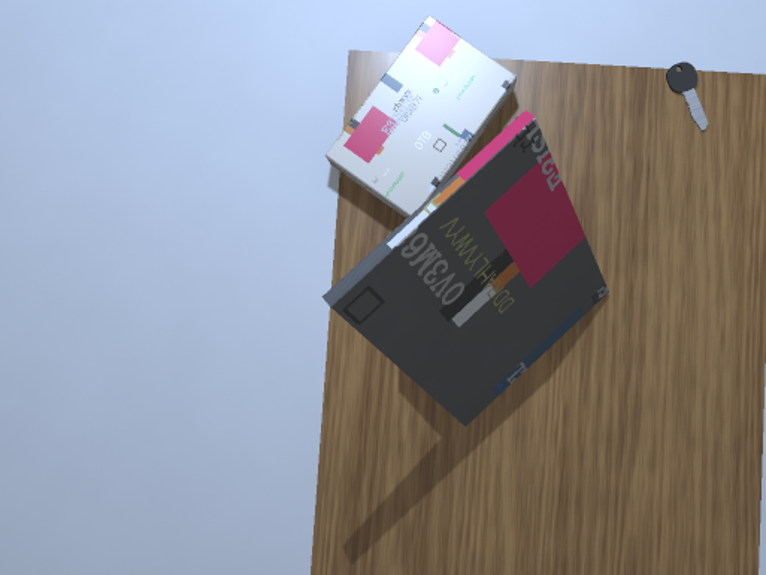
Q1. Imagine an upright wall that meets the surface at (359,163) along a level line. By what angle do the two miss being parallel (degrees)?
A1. 90 deg

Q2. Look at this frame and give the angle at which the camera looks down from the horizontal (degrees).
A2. 84 deg

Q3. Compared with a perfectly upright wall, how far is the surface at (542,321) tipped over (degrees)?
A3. 30 deg

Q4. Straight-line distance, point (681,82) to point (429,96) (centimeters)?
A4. 15.9 cm

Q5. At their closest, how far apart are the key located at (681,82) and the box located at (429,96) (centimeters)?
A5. 9.5 cm

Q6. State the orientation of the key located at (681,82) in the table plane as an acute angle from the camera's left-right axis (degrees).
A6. 70 deg

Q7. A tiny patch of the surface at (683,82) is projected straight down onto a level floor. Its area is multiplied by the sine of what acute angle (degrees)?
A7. 89 deg

